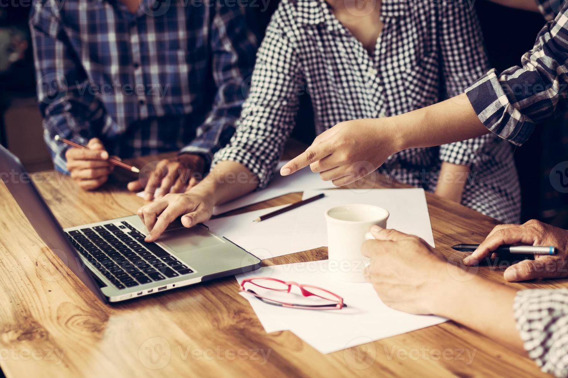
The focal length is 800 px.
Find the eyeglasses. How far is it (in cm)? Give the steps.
Pixel: (287, 287)
Edges: (241, 284), (346, 304)
Apparent span = sqrt((346 - 241)^2 + (304 - 284)^2) = 107 px
Real span ≈ 13.4 cm
Distance from the camera = focal length * real span / apparent span = 800 * 13.4 / 107 = 100.2 cm
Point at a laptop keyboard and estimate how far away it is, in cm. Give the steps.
Pixel: (125, 255)
Edges: (67, 235), (193, 272)
Apparent span = sqrt((193 - 67)^2 + (272 - 235)^2) = 131 px
Real span ≈ 18.0 cm
Distance from the camera = focal length * real span / apparent span = 800 * 18.0 / 131 = 109.9 cm
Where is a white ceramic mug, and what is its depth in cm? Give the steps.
Pixel: (351, 238)
Edges: (340, 279), (359, 204)
Apparent span = sqrt((359 - 340)^2 + (279 - 204)^2) = 77 px
Real span ≈ 10.0 cm
Distance from the camera = focal length * real span / apparent span = 800 * 10.0 / 77 = 103.9 cm
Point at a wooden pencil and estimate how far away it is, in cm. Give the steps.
Pixel: (109, 159)
Edges: (55, 136), (139, 171)
Apparent span = sqrt((139 - 55)^2 + (171 - 136)^2) = 91 px
Real span ≈ 16.9 cm
Distance from the camera = focal length * real span / apparent span = 800 * 16.9 / 91 = 148.6 cm
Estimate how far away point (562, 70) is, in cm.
114.3
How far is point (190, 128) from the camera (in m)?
1.91
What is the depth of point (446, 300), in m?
0.94
